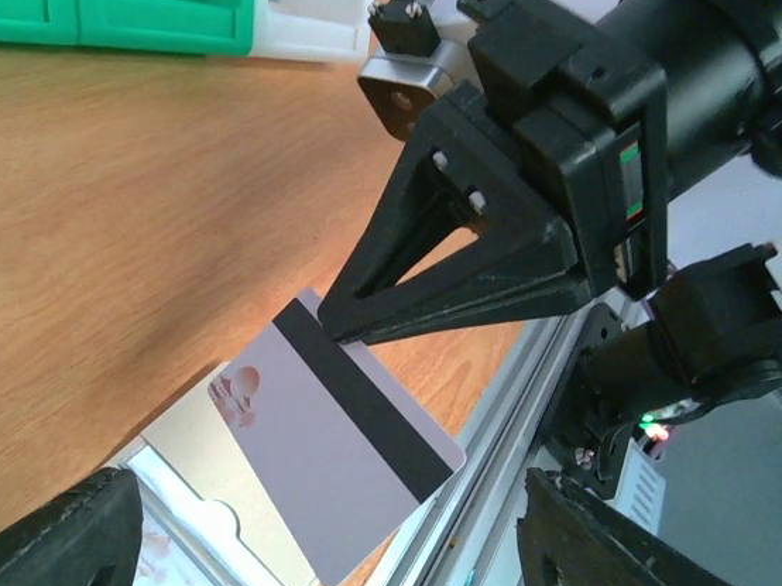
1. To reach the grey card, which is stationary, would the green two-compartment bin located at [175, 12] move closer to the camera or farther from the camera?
closer
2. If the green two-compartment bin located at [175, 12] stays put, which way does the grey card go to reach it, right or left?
left
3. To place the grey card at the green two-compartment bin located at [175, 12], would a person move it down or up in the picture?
up
